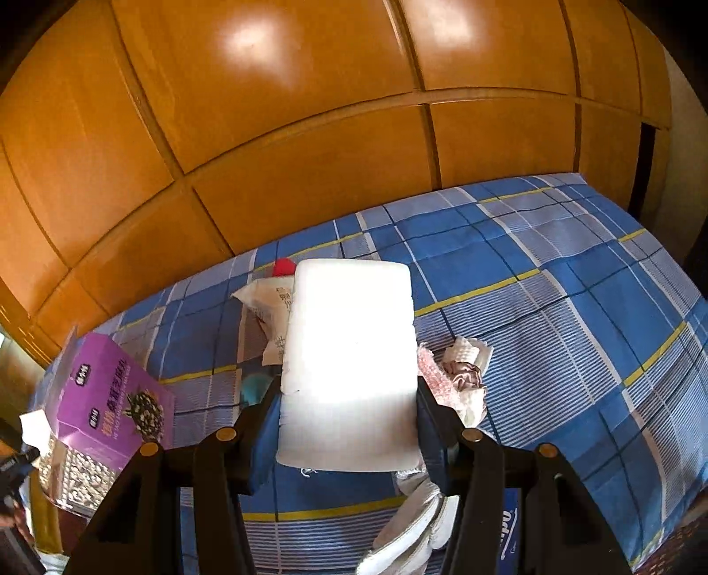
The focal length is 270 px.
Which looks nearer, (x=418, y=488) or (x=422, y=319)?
(x=418, y=488)

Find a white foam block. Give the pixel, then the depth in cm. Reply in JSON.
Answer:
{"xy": [350, 363], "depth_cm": 10.3}

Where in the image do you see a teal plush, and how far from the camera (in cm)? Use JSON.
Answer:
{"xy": [255, 387], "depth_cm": 16.4}

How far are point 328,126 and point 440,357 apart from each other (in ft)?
1.099

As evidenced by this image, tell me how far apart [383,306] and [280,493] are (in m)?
0.166

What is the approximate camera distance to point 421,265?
0.289 meters

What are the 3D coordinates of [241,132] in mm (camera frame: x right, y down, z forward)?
(-151, -250, 303)

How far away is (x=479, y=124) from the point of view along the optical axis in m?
0.332

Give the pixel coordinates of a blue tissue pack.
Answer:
[509, 535]

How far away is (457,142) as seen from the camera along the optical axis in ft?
1.167

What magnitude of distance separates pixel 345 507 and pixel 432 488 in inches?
2.83

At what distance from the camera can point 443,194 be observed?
380mm

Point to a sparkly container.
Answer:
(75, 478)

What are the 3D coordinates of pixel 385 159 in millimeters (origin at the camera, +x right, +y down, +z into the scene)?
(58, -232, 371)

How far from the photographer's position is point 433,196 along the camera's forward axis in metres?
0.381

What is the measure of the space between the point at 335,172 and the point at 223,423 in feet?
1.200

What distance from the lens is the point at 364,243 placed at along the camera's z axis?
34.2cm

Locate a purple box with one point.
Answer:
(111, 403)

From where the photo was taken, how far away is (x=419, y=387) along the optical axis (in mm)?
101

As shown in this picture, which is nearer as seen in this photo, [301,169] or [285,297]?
[285,297]

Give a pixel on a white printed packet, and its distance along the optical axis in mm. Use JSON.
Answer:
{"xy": [270, 310], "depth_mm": 215}

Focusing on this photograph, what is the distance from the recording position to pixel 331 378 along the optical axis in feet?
0.329
